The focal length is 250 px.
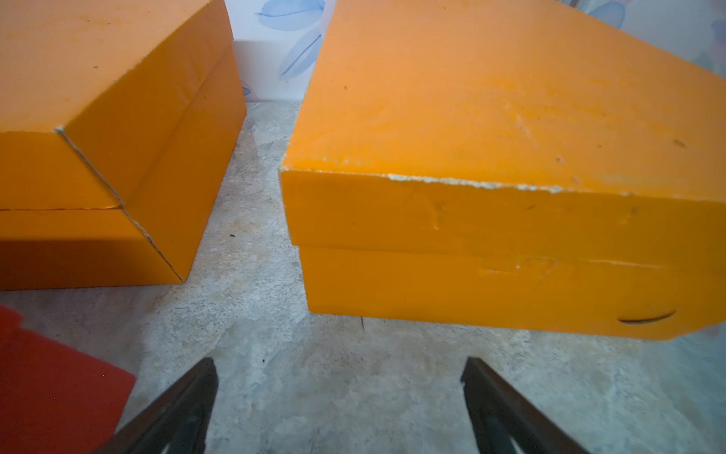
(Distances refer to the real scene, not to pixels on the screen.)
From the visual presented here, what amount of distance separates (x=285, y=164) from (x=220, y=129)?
0.692 ft

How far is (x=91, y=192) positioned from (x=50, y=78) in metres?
0.060

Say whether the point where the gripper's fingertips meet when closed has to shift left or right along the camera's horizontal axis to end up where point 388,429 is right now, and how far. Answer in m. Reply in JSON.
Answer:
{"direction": "right", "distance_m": 0.022}

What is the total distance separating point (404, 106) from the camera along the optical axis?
4.51 inches

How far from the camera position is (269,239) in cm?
21.5

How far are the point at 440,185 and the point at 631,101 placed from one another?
4.98 inches

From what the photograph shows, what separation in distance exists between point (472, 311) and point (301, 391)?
0.372ft

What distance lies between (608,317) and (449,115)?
156mm

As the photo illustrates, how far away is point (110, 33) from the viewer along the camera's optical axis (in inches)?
6.76

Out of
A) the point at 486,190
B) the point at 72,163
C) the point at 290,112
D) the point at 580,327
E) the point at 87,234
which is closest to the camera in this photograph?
the point at 486,190

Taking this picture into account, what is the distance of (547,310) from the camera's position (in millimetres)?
152

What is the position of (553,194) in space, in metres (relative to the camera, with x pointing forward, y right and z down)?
(0.087, 0.071, -0.010)

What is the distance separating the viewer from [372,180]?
0.088 metres

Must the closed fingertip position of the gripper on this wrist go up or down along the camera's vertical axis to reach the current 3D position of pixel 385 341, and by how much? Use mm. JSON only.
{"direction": "down", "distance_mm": 19}

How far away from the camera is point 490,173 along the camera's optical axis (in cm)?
8.9

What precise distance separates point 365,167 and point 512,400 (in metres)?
0.078

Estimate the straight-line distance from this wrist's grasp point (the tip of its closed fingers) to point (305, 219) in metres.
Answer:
0.057

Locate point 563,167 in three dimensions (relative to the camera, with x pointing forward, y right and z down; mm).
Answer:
(92, 79, -20)

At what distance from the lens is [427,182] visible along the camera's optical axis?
0.087 m

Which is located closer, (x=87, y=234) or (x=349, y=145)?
(x=349, y=145)

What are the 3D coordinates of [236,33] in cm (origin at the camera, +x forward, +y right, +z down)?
(34.4, -14.8, -24.4)

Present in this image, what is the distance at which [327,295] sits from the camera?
0.508ft

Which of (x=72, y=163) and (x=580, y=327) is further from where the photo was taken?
(x=580, y=327)

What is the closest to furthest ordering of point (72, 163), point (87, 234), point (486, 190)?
point (486, 190), point (72, 163), point (87, 234)

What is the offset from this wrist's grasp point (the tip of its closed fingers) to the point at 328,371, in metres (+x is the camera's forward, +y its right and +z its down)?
(0.060, -0.012, 0.031)

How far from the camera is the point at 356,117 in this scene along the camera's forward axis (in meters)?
0.107

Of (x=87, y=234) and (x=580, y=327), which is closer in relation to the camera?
(x=87, y=234)
